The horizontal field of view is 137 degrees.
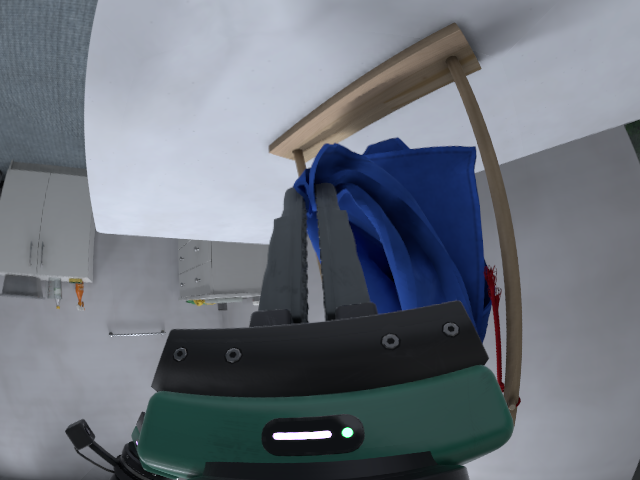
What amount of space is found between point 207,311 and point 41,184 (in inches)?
70.81

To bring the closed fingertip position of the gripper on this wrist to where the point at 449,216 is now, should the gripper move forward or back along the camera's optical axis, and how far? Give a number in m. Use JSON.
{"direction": "forward", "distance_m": 0.049}

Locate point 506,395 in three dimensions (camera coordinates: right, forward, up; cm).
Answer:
(14.8, 15.0, -12.3)

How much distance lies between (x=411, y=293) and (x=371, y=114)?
9.63 inches

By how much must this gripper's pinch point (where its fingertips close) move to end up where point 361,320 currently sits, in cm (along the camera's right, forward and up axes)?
(1.6, -10.3, -4.7)

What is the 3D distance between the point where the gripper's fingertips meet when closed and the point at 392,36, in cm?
18.6

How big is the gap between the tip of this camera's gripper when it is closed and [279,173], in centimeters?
33.2

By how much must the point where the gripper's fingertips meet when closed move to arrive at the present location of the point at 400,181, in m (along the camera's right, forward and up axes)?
(0.083, 0.078, 0.029)

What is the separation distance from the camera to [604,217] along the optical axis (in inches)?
19.55

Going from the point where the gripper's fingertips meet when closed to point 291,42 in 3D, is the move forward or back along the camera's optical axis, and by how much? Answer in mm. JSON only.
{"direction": "forward", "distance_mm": 34}

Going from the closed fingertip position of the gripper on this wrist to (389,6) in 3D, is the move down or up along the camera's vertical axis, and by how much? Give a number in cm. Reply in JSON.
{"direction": "up", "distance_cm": 17.3}

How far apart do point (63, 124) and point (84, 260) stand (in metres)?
0.884

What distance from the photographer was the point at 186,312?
2.120 m

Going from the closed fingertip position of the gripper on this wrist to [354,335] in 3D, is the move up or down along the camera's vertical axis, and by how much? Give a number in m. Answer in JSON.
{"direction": "down", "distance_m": 0.049}

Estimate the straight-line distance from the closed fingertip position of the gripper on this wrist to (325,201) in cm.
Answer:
2.9

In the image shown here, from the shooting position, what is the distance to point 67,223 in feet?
4.044

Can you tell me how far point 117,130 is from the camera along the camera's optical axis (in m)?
0.262

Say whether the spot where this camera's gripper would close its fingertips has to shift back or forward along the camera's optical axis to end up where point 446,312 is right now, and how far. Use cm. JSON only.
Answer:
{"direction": "back", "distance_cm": 10.6}

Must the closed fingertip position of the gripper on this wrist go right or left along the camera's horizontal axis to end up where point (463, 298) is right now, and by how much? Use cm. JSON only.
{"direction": "right", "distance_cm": 10.8}

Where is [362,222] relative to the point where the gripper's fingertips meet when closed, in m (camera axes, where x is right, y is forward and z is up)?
(0.034, 0.009, -0.015)
